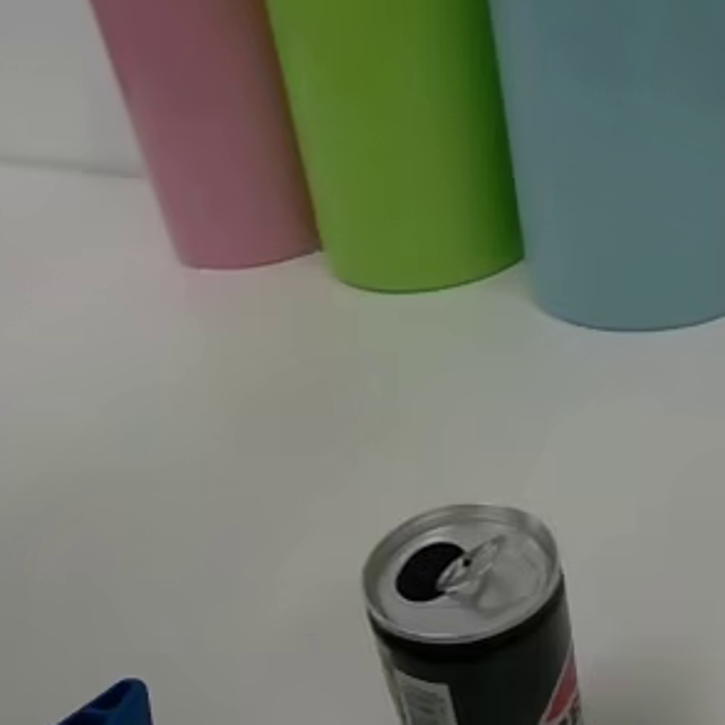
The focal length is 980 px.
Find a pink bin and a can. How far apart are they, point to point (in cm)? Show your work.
Pink bin: at (194, 55), depth ≈ 63.6 cm
Can: at (473, 632), depth ≈ 23.3 cm
Gap across the image ≈ 35.2 cm
Depth gap = 63.6 - 23.3 = 40.3 cm
Straight-line distance = √(gap across the image² + depth gap²) = √(35.2² + 40.3²) = 53.5 cm
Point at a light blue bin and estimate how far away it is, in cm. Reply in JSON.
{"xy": [634, 60], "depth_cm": 48.3}
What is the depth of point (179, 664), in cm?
37.7
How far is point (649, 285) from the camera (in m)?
0.549
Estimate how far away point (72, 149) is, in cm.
99.3
